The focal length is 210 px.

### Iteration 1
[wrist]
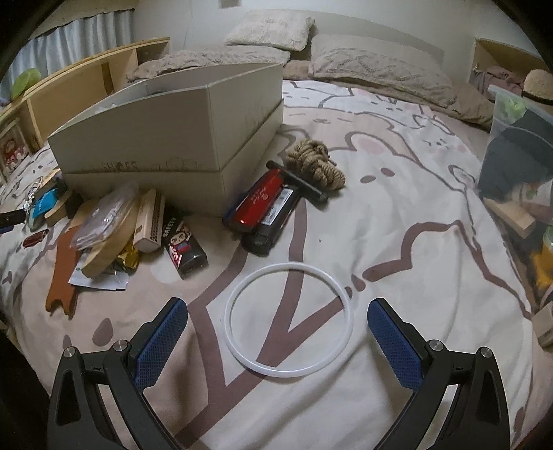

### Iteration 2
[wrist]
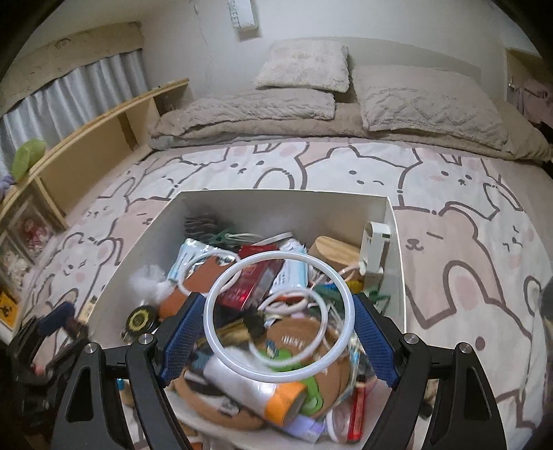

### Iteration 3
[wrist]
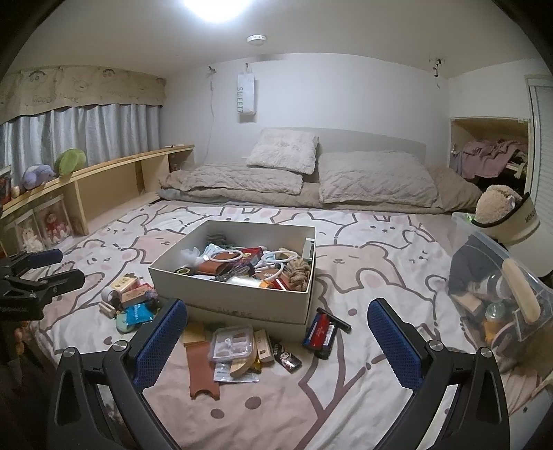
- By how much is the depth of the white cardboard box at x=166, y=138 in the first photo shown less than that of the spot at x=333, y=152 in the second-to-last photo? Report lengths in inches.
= 16.4
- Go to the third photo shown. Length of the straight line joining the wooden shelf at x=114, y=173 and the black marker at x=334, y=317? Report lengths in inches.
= 55.0
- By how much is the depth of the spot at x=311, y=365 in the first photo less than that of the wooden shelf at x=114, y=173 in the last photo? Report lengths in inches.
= 35.0
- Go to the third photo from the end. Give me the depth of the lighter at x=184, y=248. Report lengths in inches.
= 6.0
